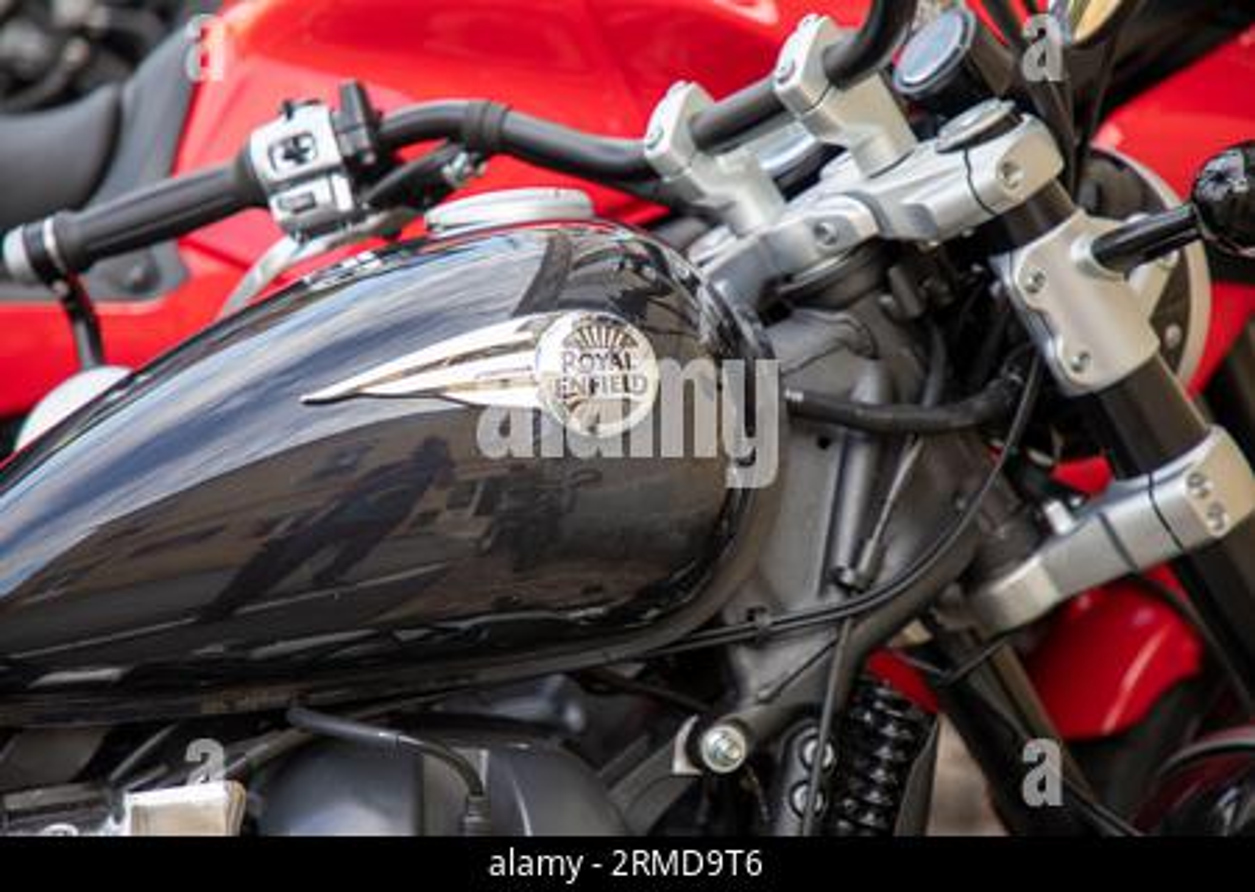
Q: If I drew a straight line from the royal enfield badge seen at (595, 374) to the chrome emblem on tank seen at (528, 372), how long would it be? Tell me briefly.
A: It comes to 0.04 meters.
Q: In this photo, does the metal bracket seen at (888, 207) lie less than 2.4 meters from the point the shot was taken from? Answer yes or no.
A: Yes.
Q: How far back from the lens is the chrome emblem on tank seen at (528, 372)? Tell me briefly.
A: Estimated at 1.65 meters.
